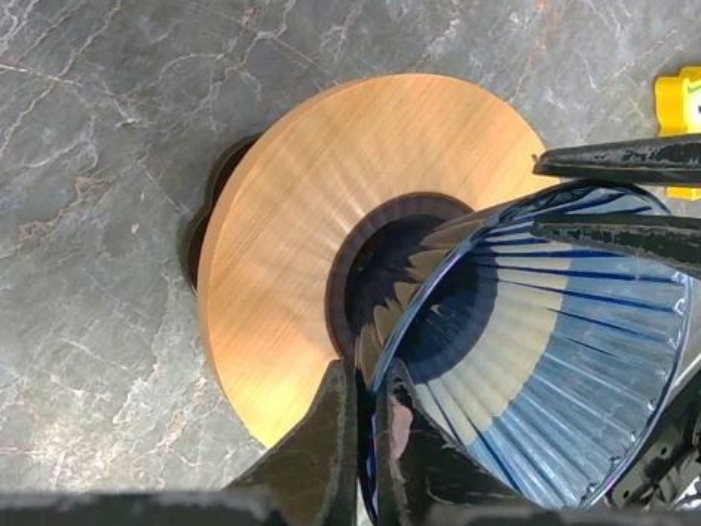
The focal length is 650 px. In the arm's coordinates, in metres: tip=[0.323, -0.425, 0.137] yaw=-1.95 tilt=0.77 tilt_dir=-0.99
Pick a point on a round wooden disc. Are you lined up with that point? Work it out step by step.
Round wooden disc: pixel (397, 135)
Spot straight below the gripper: (320, 336)
Offset right in the image ≈ 0.024 m
Offset up in the image ≈ 0.051 m
Image right, in the arm's axes = (cos(yaw), sin(yaw)) = (cos(-1.95), sin(-1.95)) = (-0.370, -0.929)
Image up, in the arm's axes = (-sin(yaw), cos(yaw)) = (0.929, -0.370)
Move = offset right * image right + offset up * image up = 0.024 * (-0.370, -0.929) + 0.051 * (0.929, -0.370) = (0.038, -0.041) m
Target = tip + move = (0.323, -0.425) + (0.038, -0.041) = (0.361, -0.466) m
Length of the move = sqrt(0.038^2 + (-0.041)^2) = 0.056 m
Lined up (within 0.02 m)? 0.056 >= 0.02, so no
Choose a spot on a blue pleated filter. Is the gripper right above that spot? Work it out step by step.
Blue pleated filter: pixel (532, 332)
Spot straight below the gripper: (320, 336)
Offset right in the image ≈ 0.061 m
Offset up in the image ≈ -0.005 m
Image right, in the arm's axes = (cos(yaw), sin(yaw)) = (cos(-1.95), sin(-1.95)) = (-0.370, -0.929)
Image up, in the arm's axes = (-sin(yaw), cos(yaw)) = (0.929, -0.370)
Move = offset right * image right + offset up * image up = 0.061 * (-0.370, -0.929) + (-0.005) * (0.929, -0.370) = (-0.027, -0.055) m
Target = tip + move = (0.323, -0.425) + (-0.027, -0.055) = (0.296, -0.480) m
Length of the move = sqrt((-0.027)^2 + (-0.055)^2) = 0.061 m
Lined up (within 0.02 m)? 0.061 >= 0.02, so no
